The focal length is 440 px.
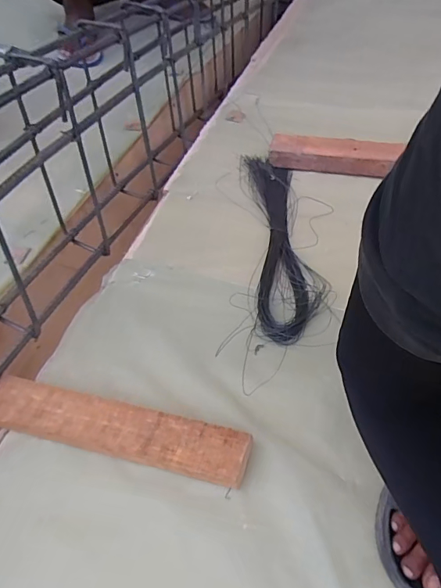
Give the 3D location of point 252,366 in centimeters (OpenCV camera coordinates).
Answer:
(4.9, 9.7, 59.0)

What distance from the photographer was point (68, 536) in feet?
1.714

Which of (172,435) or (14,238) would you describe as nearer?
(172,435)

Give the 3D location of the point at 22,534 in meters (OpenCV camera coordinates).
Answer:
(-0.209, 0.264, 0.531)

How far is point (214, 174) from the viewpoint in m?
0.850

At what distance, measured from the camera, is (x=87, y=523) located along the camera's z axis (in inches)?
20.71

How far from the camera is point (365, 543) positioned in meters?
0.456

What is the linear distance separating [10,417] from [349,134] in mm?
787

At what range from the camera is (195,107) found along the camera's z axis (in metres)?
1.105

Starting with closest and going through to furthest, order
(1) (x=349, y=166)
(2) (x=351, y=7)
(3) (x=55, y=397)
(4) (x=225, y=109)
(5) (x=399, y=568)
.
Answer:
(5) (x=399, y=568), (3) (x=55, y=397), (1) (x=349, y=166), (4) (x=225, y=109), (2) (x=351, y=7)

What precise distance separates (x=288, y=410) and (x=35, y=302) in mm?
514

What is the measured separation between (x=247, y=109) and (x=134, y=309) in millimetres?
535

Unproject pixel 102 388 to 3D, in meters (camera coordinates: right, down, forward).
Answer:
(-0.148, 0.124, 0.618)

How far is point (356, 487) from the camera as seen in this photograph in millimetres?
486

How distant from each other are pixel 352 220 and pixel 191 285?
29.9cm

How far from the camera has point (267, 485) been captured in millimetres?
500

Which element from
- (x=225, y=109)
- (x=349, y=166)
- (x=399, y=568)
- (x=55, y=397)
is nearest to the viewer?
(x=399, y=568)

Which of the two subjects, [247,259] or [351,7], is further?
[351,7]

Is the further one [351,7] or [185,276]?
[351,7]

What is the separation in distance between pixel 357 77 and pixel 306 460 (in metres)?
0.879

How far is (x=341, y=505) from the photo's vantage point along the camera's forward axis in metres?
0.480

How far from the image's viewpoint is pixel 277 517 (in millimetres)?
483

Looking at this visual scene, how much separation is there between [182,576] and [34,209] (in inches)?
25.88
